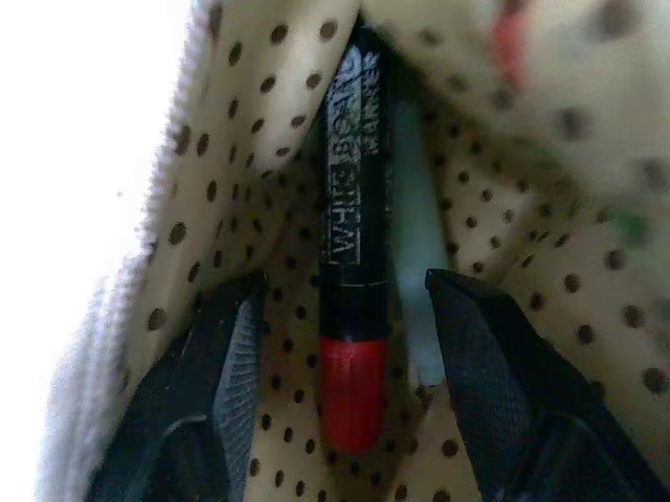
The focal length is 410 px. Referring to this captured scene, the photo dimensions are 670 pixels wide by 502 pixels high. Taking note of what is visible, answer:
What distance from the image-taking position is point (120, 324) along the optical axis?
6.3cm

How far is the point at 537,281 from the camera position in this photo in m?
0.10

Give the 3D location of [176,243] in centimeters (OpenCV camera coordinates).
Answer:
(-2.6, -0.1, 6.9)

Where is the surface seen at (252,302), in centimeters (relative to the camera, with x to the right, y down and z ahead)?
(-1.6, 1.1, 8.8)

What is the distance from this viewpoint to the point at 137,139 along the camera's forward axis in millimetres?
63

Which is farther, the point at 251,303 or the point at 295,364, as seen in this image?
the point at 295,364

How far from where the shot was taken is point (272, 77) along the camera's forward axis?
0.09 m

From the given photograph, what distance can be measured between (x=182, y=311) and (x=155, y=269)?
0.01 meters

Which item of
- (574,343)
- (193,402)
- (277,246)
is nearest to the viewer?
(193,402)

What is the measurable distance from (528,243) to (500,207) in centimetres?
1.4

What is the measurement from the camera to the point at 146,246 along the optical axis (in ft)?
0.21

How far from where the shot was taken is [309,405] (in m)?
0.12

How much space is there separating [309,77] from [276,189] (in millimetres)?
33

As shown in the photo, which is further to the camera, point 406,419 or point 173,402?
point 406,419

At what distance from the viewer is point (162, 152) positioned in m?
0.06

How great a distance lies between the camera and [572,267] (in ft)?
0.31

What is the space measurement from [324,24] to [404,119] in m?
0.04

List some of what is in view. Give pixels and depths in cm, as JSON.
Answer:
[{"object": "red cap", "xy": [353, 393], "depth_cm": 11.2}, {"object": "pale marker", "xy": [414, 261], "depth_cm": 12.3}]
